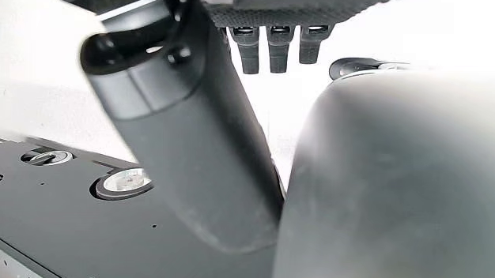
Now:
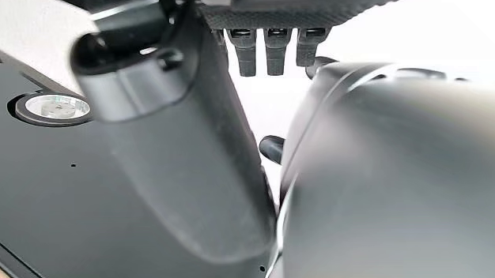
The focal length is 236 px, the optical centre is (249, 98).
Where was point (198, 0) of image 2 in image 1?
on the gripper
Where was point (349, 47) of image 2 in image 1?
[360, 36]
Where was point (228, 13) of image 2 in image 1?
on the gripper
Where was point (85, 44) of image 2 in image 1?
on the gripper
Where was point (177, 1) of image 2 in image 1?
on the gripper
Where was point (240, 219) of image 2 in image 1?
moved
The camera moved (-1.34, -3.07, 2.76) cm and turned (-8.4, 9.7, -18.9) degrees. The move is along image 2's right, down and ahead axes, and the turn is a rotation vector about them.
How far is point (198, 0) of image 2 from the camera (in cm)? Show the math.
In image 1: it moves with the camera, so can't triangulate
Depth ~ 6.7 cm
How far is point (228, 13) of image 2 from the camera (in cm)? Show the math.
In image 1: it moves with the camera, so can't triangulate
Depth ~ 8.2 cm
